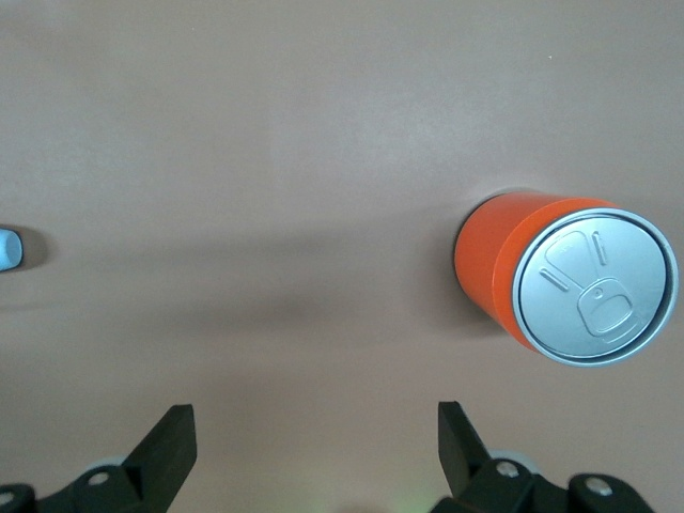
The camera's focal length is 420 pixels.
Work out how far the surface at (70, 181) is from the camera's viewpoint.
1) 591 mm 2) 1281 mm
1) 591 mm

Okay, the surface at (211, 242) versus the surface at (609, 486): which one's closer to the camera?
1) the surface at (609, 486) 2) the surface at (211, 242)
1) the surface at (609, 486)

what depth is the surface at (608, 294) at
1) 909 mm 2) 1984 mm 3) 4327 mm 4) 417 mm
4) 417 mm

